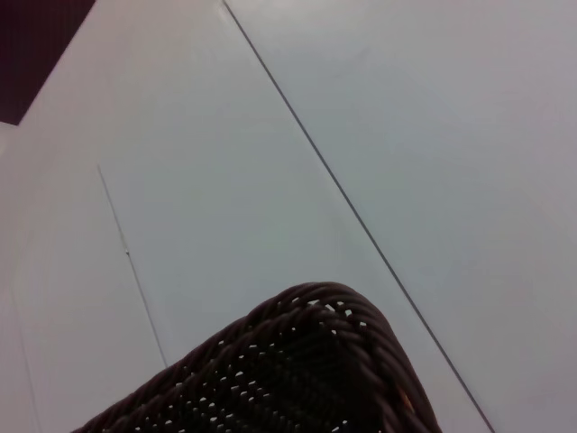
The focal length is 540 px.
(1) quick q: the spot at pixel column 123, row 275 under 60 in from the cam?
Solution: yes
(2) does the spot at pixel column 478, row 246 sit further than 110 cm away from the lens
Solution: no
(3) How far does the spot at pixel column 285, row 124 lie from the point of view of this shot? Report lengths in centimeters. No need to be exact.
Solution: About 76 cm from the camera.
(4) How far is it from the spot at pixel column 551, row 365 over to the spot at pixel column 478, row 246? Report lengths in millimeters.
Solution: approx 127 mm
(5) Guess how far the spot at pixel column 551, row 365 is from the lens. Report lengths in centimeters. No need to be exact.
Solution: It's about 49 cm away.
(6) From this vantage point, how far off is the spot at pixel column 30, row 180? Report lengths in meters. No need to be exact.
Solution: 1.23 m, roughly.
